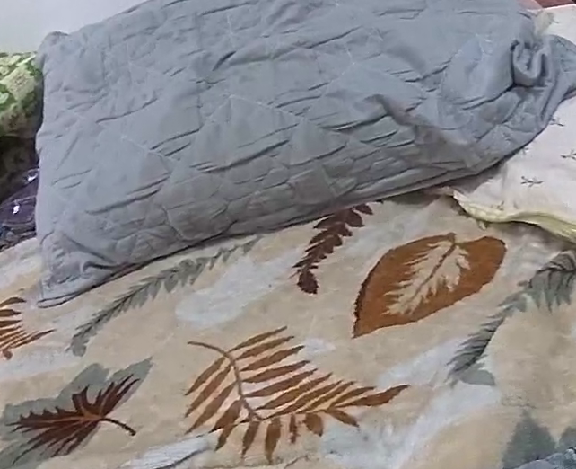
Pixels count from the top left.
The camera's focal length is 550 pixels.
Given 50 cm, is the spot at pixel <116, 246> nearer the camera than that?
no
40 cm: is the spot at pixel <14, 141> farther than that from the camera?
yes
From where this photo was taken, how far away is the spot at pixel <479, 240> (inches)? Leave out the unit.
19.9
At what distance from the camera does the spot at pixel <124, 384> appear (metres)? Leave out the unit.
0.436
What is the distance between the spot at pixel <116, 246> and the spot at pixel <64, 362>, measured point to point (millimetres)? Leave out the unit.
153
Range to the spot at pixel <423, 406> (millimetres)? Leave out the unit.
323
